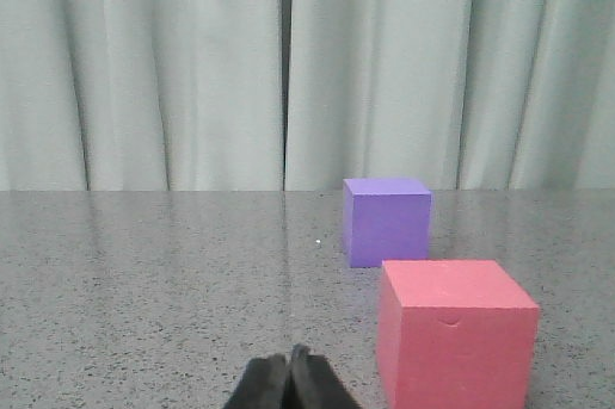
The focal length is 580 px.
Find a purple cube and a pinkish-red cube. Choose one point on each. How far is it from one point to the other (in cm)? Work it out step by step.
Purple cube: pixel (387, 211), depth ≈ 45.0 cm
Pinkish-red cube: pixel (456, 318), depth ≈ 25.5 cm
Difference across the image ≈ 6.3 cm
Depth difference = 45.0 - 25.5 = 19.5 cm
Total distance = √(difference across the image² + depth difference²) = √(6.3² + 19.5²) = 20.5 cm
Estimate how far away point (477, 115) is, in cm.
69.6
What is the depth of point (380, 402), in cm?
28.9
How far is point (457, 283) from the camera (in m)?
0.278
